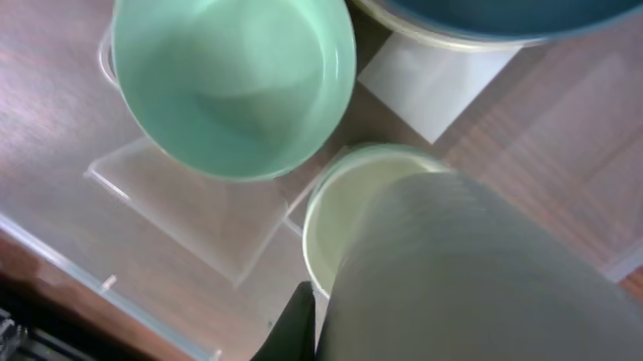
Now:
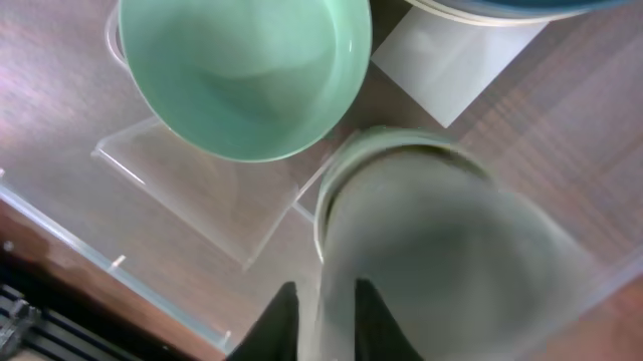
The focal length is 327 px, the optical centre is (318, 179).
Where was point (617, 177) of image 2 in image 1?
[596, 190]
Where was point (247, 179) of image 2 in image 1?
[238, 196]
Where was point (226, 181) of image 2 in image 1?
[217, 197]
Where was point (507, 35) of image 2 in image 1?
[487, 56]
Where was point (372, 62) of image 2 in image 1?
[358, 82]
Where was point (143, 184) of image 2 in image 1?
[134, 203]
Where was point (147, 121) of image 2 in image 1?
[138, 142]
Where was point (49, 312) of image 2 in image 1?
[36, 331]
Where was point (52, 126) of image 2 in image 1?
[43, 146]
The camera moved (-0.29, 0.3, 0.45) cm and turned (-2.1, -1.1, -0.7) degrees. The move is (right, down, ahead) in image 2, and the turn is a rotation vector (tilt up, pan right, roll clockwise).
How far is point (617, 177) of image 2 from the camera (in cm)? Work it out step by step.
Same point in image 1: (596, 190)
Lens distortion: small
Without the rotation = (596, 190) rotated by (2.1, 1.1, 0.7) degrees = (607, 182)
Parallax in x = 607 - 617 = -10 px
Pixels from centre = 607 - 318 = 289 px
Depth = (focal length * move right - pixels from centre * move ahead) / parallax = (327 * (-0.29) - 289 * 0.45) / (-10) = (-94.83 - 130.05) / (-10) = -224.88 / (-10) = 22.5 cm
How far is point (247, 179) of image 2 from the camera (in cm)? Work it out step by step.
Same point in image 1: (238, 196)
Lens distortion: small
Without the rotation = (238, 196) rotated by (2.1, 1.1, 0.7) degrees = (245, 183)
Parallax in y = 183 - 179 = 4 px, too small to triangulate
Depth ≈ 24.9 cm
